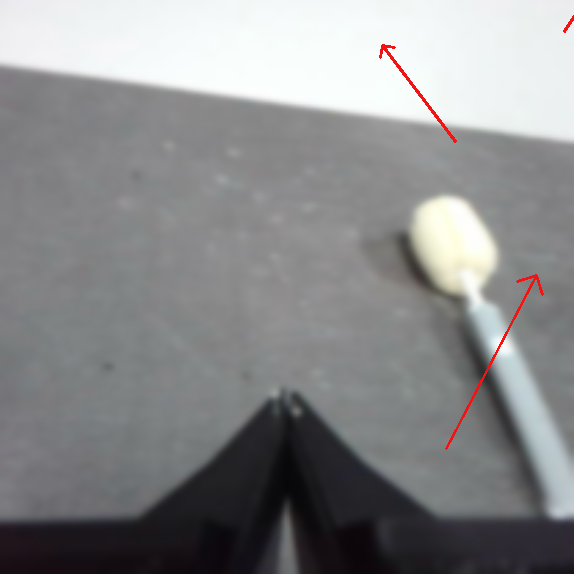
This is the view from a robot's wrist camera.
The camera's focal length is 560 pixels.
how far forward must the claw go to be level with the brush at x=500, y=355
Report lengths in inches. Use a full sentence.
Depth-wise, along the approach, the brush at x=500, y=355 lies in front of the fingers by 8.1 in.
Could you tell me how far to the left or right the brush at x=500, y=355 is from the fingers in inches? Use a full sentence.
The off-center distance of the brush at x=500, y=355 from the gripper centerline is 5.1 in to the right.
